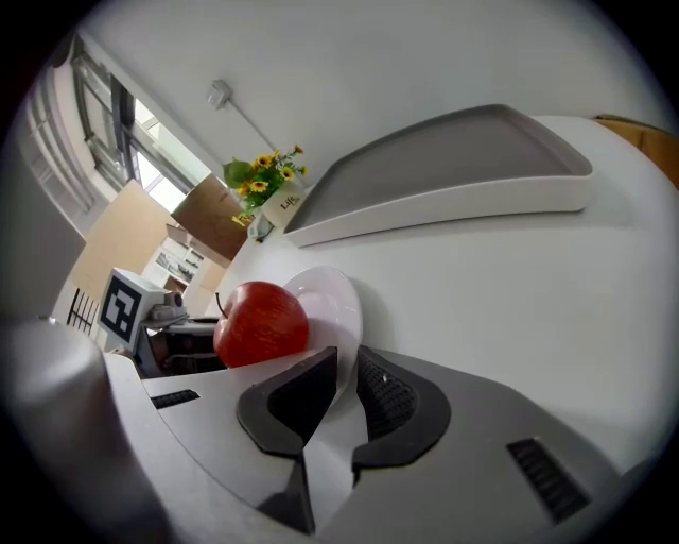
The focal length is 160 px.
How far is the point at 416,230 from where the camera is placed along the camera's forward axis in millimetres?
143

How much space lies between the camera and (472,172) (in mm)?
122

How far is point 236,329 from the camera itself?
0.354ft

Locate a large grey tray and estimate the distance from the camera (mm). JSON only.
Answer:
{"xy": [447, 159], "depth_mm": 154}

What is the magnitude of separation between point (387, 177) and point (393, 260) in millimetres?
140

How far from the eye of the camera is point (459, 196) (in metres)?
0.10

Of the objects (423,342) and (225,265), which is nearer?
(423,342)

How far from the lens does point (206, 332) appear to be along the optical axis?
0.422ft

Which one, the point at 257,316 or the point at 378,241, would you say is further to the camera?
the point at 378,241

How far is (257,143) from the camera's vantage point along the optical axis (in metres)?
0.48

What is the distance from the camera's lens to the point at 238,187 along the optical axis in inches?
12.22

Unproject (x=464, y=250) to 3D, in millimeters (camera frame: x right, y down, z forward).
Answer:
(92, -15, 106)

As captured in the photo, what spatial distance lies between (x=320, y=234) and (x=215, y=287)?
1619mm

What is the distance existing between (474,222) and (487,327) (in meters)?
0.09

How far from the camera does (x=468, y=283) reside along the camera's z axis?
0.09m

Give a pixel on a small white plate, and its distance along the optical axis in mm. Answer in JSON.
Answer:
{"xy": [335, 300], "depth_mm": 141}

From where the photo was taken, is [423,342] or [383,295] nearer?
[423,342]

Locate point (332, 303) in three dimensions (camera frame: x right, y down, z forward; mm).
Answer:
(-11, 30, 141)

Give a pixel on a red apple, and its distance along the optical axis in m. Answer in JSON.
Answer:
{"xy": [263, 325], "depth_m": 0.115}

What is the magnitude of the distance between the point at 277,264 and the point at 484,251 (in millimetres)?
308
